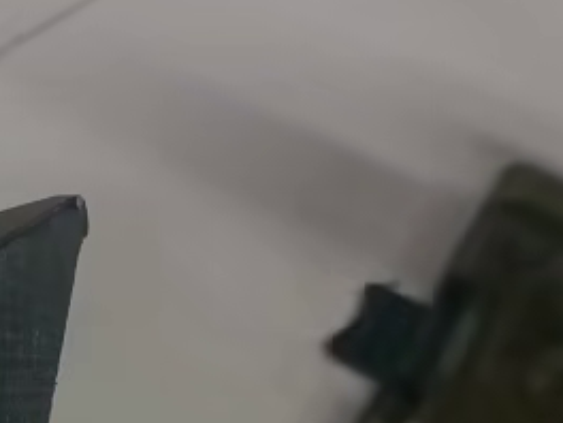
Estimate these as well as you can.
Prompt: Is the spot at pixel (x=335, y=349) more in the foreground than the spot at pixel (x=50, y=366)? Reply YES or NO.
Response: NO

Prompt: Tell me the distance from the viewpoint to the spot at pixel (x=408, y=150). Reply in plain English.
Response: I'd estimate 31.2 centimetres.

Prompt: Checking: how far is the spot at pixel (x=325, y=355) from my camera right now? Reply in plain English.
Response: Looks like 23.1 centimetres.

Prompt: How far off is the spot at pixel (x=376, y=334) from whoever took this picture? Reply in plain English.
Response: Around 24.0 centimetres.

